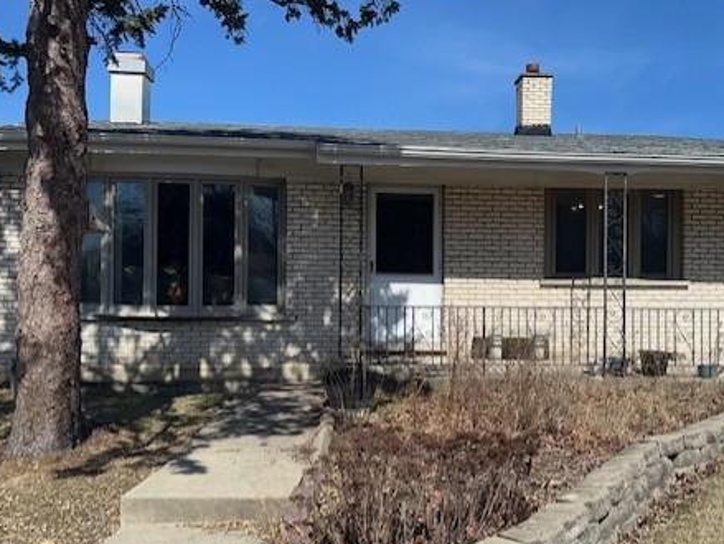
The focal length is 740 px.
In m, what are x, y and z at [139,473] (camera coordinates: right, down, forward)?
(-1.55, 1.41, 5.23)

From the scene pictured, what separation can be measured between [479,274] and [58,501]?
21.1ft

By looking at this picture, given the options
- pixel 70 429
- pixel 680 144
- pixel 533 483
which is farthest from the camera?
pixel 680 144

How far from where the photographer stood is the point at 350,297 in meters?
9.83

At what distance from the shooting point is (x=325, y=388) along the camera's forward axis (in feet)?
26.6

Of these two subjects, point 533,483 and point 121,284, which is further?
point 121,284

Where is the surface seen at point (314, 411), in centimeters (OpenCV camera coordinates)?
(-45, 134, 709)

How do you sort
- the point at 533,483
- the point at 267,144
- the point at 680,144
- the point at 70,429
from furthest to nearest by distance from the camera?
the point at 680,144 → the point at 267,144 → the point at 70,429 → the point at 533,483

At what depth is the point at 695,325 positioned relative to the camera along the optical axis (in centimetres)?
980

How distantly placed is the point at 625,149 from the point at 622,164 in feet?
3.19

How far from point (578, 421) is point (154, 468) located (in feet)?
10.8

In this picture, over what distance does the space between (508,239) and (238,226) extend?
3.60 m

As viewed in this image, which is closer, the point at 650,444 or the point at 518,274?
the point at 650,444

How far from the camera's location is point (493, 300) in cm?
996

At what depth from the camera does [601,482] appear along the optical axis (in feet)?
13.5

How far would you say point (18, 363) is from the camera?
18.9 ft

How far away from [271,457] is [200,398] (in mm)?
3160

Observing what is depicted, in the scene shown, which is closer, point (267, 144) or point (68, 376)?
point (68, 376)

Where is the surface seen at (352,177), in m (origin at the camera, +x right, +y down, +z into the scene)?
(-0.12, -1.25, 9.85)

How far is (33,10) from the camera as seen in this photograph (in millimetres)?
6142

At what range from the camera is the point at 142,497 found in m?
4.39

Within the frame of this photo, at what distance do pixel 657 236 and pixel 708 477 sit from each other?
5414 millimetres

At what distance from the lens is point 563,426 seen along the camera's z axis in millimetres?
5831
